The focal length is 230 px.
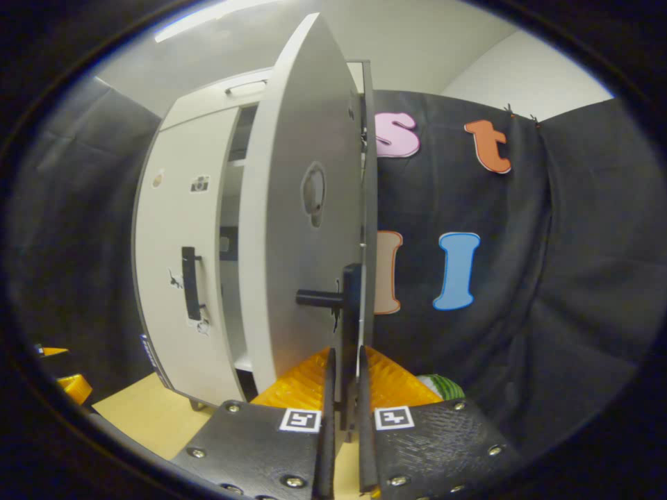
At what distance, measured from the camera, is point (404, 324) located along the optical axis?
2.331 feet

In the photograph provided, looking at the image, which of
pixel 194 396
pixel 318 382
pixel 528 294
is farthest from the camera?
pixel 528 294

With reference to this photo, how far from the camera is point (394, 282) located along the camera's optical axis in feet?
2.338

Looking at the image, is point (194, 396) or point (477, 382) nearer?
point (194, 396)

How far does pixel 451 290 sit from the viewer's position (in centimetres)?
69.0

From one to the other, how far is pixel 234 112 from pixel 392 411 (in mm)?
529

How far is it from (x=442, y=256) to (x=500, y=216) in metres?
0.312

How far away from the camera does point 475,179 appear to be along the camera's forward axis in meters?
0.671

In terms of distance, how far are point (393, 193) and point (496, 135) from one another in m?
0.608

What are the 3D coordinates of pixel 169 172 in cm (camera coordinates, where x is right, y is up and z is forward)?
(-32.0, 17.2, 32.1)

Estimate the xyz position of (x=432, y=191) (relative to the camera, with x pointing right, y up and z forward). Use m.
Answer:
(0.342, 0.235, 0.695)

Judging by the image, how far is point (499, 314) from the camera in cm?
65.6

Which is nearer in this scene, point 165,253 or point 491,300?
point 165,253

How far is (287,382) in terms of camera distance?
0.316 ft

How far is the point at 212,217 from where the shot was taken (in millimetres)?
304

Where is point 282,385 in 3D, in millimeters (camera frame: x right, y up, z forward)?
(-28, -79, 94)

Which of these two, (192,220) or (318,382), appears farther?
(192,220)

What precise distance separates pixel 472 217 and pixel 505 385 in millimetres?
946

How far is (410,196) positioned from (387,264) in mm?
275

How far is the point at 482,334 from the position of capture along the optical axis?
0.671m

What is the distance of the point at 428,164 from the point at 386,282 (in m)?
0.502

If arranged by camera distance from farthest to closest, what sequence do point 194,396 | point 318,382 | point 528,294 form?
point 528,294 → point 194,396 → point 318,382

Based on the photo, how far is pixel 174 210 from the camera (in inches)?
12.40
